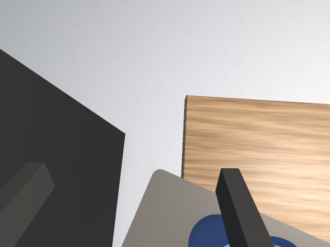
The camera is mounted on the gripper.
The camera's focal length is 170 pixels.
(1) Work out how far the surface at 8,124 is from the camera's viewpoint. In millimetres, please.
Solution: Close to 238 millimetres.
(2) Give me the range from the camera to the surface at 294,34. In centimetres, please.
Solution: The depth is 103.1 centimetres.
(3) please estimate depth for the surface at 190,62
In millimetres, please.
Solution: It's 994 millimetres away.
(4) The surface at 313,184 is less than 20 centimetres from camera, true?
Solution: Nope.
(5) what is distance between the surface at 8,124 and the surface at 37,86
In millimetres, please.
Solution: Best guess: 79 millimetres.
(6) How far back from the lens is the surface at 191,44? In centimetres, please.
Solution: Somewhere near 101.9 centimetres.
